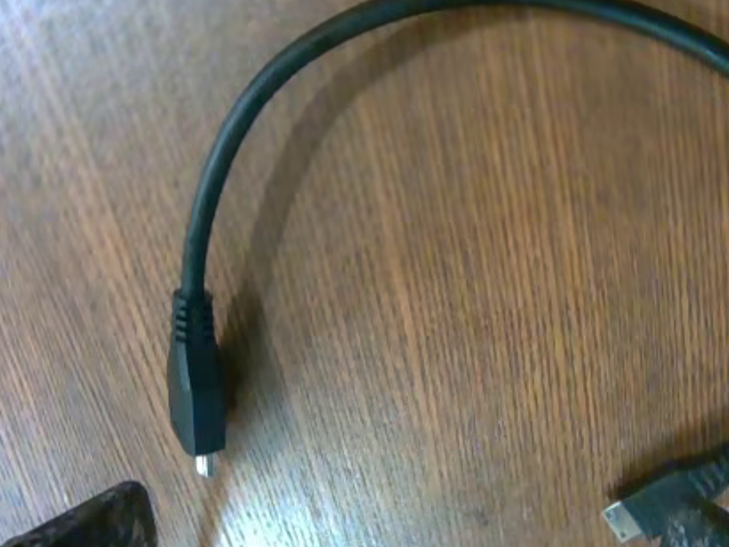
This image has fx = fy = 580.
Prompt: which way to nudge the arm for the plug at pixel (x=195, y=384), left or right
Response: left

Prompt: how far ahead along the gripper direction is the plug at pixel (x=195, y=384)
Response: 5.7 centimetres

